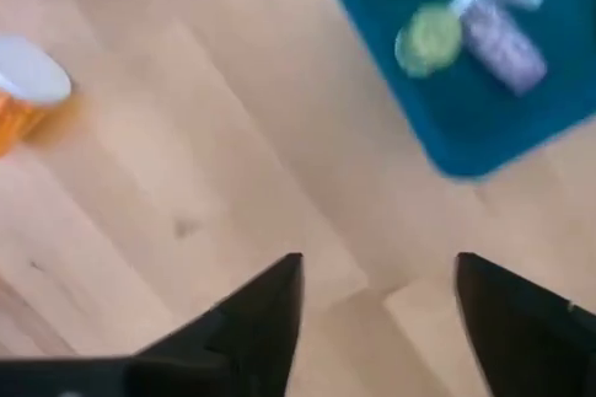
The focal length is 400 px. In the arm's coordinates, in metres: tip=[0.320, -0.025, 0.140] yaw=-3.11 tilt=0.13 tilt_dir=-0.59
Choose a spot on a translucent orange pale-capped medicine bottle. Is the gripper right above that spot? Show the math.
Translucent orange pale-capped medicine bottle: at (12, 85)
Where the gripper would land: (390, 166)
Gap right in the image ≈ -0.204 m
Gap up in the image ≈ 0.050 m
Image right, in the arm's axes = (cos(yaw), sin(yaw)) = (cos(-3.11), sin(-3.11)) = (-1.000, -0.032)
Image up, in the arm's axes = (-sin(yaw), cos(yaw)) = (0.032, -1.000)
Move = gap right · image right + gap up · image up = -0.204 · (-1.000, -0.032) + 0.050 · (0.032, -1.000) = (0.206, -0.043) m
Goal = tip + move = (0.320, -0.025) + (0.206, -0.043) = (0.526, -0.068) m
Distance to move = √(0.206² + (-0.043)²) = 0.210 m
Lined up (within 0.02 m)? 0.210 ≥ 0.02, so no
